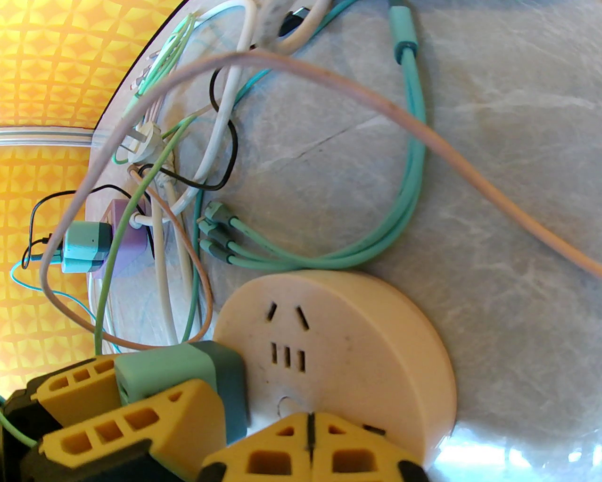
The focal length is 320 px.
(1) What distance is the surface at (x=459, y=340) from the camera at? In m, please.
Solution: around 0.087 meters
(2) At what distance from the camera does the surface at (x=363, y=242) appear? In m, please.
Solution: around 0.108 meters
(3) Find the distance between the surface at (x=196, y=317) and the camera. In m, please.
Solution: around 0.192 meters
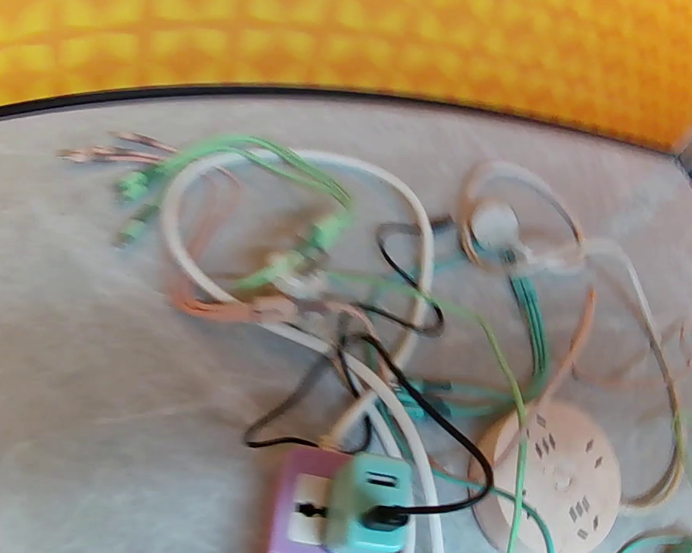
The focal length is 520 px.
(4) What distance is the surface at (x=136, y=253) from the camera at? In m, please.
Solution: around 0.307 meters
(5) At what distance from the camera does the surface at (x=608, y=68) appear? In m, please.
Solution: around 0.511 meters
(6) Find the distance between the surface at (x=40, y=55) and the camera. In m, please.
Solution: around 0.333 meters
